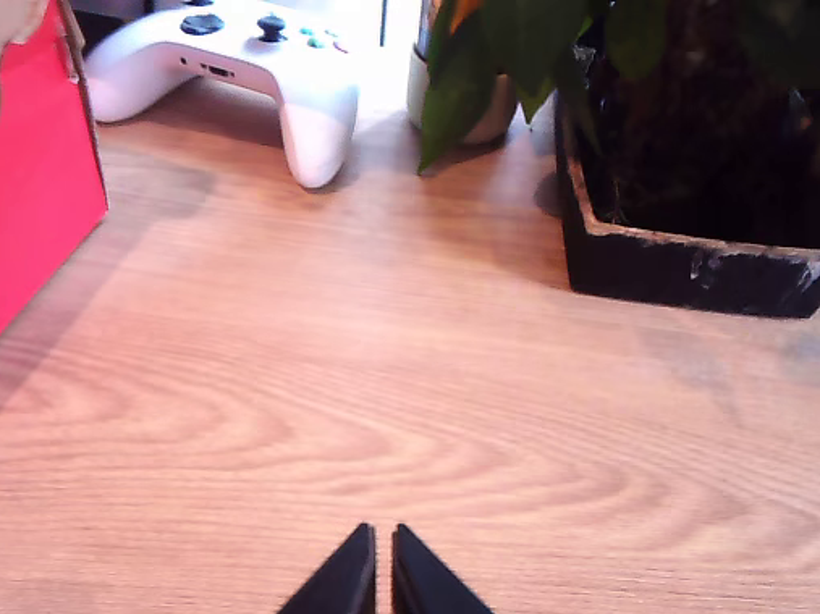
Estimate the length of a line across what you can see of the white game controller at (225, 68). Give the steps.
True size ≈ 14.1 cm
Edge pixels: (114, 33), (358, 110)
Size in pixels = √((358 - 114)² + (110 - 33)²) = 256 px
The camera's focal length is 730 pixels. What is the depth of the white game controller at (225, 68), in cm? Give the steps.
Distance = focal length · true size / size in pixels = 730 · 14.1 / 256 = 40.2 cm
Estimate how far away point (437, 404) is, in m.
0.30
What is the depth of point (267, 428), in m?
0.29
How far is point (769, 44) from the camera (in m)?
0.29
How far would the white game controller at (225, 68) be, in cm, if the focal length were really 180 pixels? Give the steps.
Distance = focal length · true size / size in pixels = 180 · 14.1 / 256 = 9.9 cm
